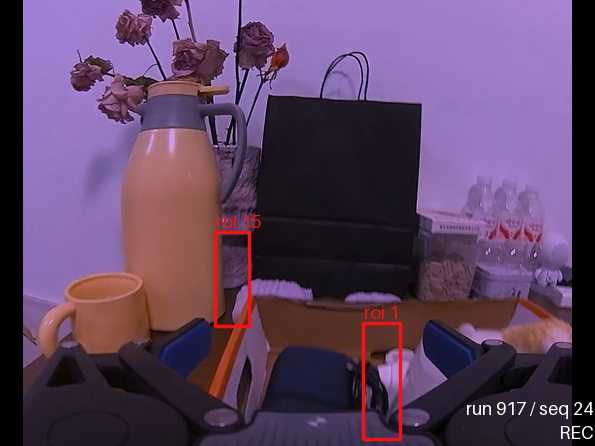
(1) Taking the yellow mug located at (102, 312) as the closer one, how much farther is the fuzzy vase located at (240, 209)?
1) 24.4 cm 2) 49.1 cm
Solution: 1
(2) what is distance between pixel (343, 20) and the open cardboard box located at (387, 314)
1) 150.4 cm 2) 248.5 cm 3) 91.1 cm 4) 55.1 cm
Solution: 4
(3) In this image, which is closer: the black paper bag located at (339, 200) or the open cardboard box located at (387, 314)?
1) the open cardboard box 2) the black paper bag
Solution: 1
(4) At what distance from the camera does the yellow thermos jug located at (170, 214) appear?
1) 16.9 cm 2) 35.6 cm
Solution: 2
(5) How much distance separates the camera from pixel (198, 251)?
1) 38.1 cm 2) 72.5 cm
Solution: 1
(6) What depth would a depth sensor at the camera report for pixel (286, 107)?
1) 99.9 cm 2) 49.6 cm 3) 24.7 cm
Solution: 2
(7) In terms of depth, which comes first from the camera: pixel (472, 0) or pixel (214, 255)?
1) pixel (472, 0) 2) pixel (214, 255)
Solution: 2
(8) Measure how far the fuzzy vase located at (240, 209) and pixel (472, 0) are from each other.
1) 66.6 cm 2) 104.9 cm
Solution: 1
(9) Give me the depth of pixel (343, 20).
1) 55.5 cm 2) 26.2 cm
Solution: 1
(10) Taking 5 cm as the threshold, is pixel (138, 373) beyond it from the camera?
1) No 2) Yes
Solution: 2
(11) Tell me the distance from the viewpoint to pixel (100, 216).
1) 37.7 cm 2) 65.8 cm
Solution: 2
